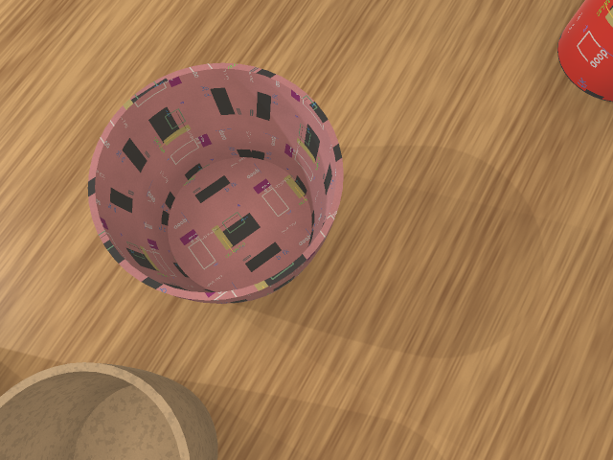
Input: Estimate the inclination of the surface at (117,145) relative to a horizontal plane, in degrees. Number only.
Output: 86
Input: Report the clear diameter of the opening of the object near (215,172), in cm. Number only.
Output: 12
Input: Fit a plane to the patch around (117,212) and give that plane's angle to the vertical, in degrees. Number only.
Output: 6
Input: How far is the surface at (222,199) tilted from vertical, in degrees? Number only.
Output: 90
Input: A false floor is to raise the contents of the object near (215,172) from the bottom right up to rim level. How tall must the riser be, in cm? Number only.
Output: 8
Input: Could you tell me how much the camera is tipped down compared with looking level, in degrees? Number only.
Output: 73
